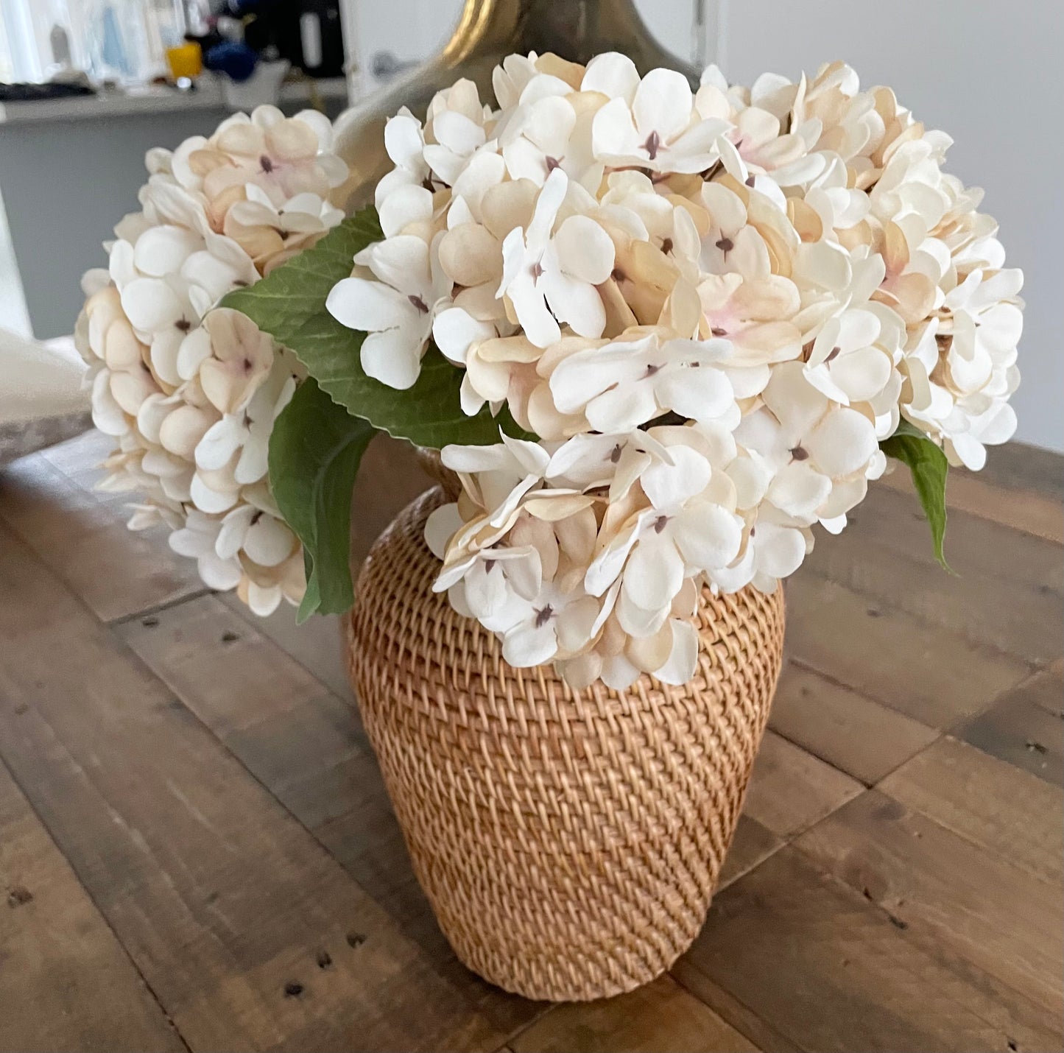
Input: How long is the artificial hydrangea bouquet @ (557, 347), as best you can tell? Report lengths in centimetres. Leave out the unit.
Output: 36.0
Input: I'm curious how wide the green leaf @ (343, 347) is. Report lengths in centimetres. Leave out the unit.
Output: 6.7
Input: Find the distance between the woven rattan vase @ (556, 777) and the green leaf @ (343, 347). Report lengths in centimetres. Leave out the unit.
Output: 23.4
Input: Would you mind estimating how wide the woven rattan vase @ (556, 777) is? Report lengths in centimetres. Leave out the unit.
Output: 21.9
